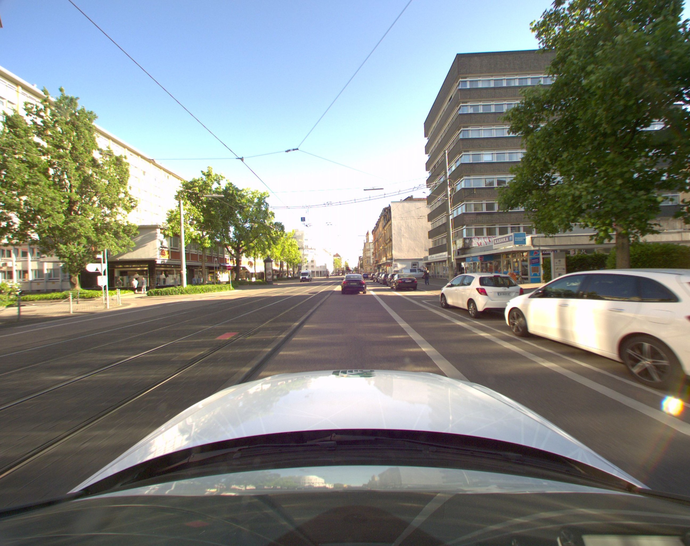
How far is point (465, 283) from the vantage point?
949 centimetres

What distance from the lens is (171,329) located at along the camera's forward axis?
6.87 meters

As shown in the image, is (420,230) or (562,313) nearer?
(562,313)

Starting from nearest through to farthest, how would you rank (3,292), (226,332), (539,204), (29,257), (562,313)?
(562,313), (226,332), (539,204), (3,292), (29,257)

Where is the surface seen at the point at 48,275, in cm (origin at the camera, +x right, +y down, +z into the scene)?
(-4868, 67, 4163)

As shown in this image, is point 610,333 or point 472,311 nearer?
point 610,333

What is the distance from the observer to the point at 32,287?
4140cm

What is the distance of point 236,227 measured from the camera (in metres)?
44.9

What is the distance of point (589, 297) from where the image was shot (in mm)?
4334

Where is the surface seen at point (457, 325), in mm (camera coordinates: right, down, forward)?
(3010, 1471, 7205)

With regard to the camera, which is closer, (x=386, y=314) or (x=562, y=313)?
(x=562, y=313)

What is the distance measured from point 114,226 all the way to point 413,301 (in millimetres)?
32683

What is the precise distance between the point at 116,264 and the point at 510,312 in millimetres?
43008

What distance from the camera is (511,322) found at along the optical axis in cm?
636

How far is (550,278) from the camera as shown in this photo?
536cm

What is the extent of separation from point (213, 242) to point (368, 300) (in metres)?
27.7

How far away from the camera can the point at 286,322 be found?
7358 millimetres

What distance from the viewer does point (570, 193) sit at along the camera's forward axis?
26.8ft

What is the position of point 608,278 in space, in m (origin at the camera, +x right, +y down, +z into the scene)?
(4.20, 0.12, 4.18)

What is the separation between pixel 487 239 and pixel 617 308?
30.5 metres

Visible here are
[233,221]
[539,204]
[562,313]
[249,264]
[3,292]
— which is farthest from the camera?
[249,264]

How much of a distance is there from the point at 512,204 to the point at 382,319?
28.0ft

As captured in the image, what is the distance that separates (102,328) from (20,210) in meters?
29.2
